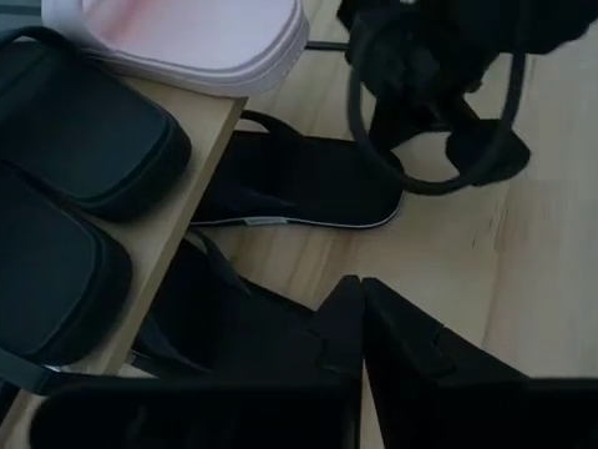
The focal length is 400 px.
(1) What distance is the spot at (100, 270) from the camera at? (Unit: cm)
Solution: 20.9
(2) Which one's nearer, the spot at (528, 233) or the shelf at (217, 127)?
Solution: shelf at (217, 127)
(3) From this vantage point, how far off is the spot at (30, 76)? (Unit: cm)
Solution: 28.5
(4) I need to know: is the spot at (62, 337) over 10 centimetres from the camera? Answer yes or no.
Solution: Yes
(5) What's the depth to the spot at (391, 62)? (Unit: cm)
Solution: 24.6
